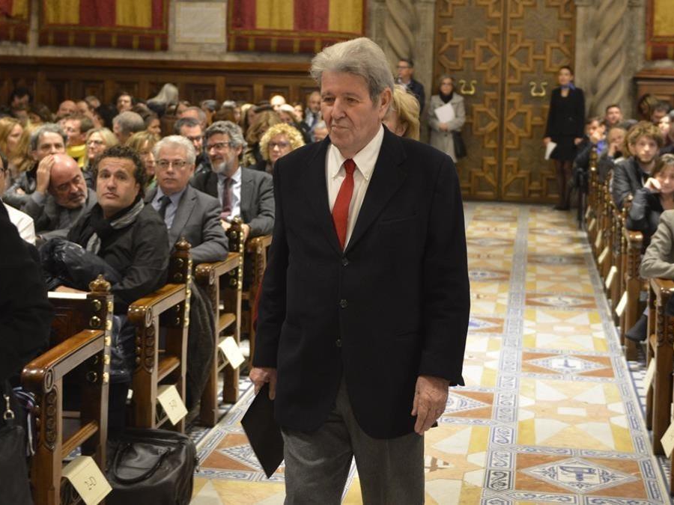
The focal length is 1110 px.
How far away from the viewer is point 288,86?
16.2 metres

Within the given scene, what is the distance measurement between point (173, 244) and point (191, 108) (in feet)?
18.6

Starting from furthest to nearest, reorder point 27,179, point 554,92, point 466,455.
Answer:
point 554,92, point 27,179, point 466,455

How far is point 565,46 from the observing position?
53.5 ft

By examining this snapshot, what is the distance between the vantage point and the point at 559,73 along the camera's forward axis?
52.2 ft

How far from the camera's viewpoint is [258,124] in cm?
912

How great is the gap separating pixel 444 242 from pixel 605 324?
580 centimetres

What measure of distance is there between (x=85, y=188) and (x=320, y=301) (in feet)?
11.7

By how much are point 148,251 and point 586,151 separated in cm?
923

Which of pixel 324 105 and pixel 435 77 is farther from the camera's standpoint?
pixel 435 77

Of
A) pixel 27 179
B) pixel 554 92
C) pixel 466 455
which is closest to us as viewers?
pixel 466 455

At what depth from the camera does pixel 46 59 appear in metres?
16.5

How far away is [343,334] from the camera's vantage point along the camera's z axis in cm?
280

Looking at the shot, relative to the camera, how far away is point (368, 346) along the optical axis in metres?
2.80

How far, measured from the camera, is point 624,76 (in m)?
15.8

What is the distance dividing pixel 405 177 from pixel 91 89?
1451cm

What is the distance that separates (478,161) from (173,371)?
39.0ft

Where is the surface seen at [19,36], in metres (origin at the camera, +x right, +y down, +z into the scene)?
(-4.67, -3.19, 16.54)

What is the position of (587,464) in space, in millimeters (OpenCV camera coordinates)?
(1180, 1002, 5194)

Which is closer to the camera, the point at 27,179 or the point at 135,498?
the point at 135,498

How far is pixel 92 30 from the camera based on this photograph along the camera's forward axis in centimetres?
1666

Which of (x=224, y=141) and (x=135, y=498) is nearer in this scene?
(x=135, y=498)

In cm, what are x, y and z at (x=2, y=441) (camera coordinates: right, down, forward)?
(-78, 44, 263)
